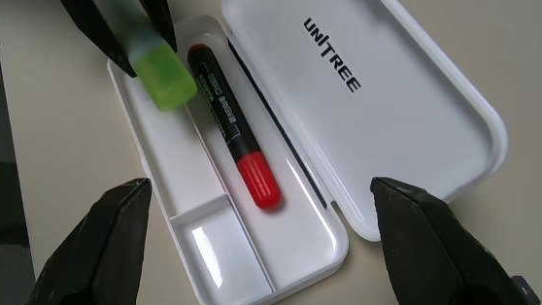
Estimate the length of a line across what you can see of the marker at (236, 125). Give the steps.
Physical size ≈ 1.6 cm
Edge pixels: (222, 133), (246, 121)
Size in the image = √((246 - 222)² + (133 - 121)²) = 27 px
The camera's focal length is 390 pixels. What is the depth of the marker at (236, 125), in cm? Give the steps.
Distance = focal length · physical size / size in the image = 390 · 1.6 / 27 = 23.1 cm
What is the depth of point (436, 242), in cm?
8.4
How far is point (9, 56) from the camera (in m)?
0.288
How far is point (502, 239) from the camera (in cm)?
20.6
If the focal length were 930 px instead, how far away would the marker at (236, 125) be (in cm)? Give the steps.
Distance = focal length · physical size / size in the image = 930 · 1.6 / 27 = 55.1 cm
